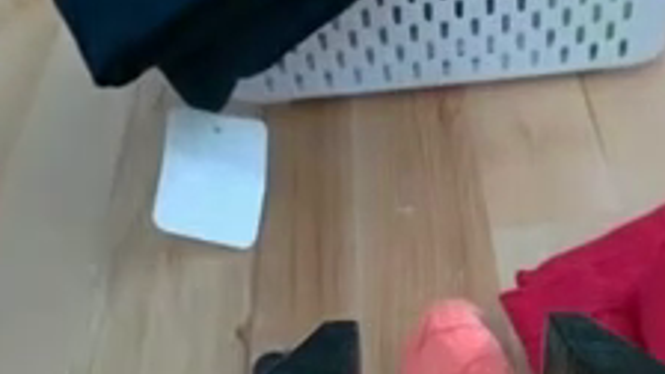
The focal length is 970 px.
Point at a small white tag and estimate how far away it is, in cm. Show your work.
Location: (212, 185)
Edge pixels: (162, 170), (265, 186)
Size in pixels = √((265 − 162)² + (186 − 170)²) = 104 px
Physical size ≈ 3.5 cm
Depth = focal length × physical size ÷ size in pixels = 970 × 3.5 ÷ 104 = 32.6 cm
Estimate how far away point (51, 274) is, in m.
0.32
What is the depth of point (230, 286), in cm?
30.8
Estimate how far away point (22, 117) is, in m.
0.39
